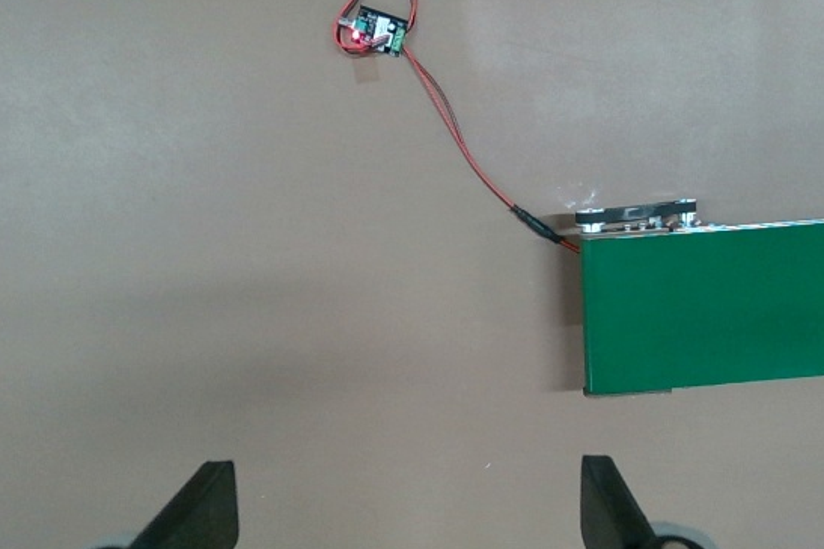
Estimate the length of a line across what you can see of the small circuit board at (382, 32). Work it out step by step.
Actual size ≈ 5.1 cm
Endpoints: (354, 22), (403, 41)
Size in pixels = sqrt((403 - 354)^2 + (41 - 22)^2) = 53 px
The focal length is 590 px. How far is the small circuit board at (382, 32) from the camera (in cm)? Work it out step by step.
Depth = focal length * actual size / size in pixels = 590 * 5.1 / 53 = 56.8 cm
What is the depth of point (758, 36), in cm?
57.5
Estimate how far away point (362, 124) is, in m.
0.584
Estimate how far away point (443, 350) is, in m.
0.619
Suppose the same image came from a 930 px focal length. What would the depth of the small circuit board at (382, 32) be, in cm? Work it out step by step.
Depth = focal length * actual size / size in pixels = 930 * 5.1 / 53 = 89.5 cm
